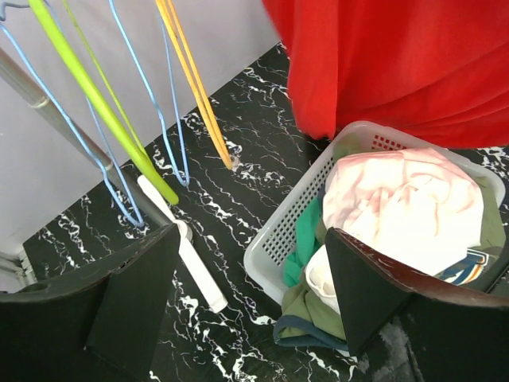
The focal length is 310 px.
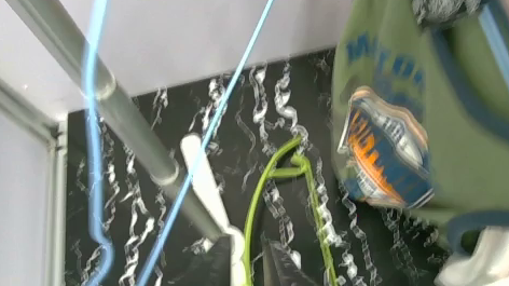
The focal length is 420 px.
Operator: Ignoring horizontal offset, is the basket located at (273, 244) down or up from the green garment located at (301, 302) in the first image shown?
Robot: up
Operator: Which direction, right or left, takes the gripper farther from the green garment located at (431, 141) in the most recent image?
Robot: left
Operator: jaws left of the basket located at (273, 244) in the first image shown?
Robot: Yes
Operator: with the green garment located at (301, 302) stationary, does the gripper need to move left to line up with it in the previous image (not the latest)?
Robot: No
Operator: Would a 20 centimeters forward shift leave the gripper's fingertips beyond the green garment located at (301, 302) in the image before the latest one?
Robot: Yes
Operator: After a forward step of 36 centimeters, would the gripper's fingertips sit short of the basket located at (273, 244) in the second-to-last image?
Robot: No
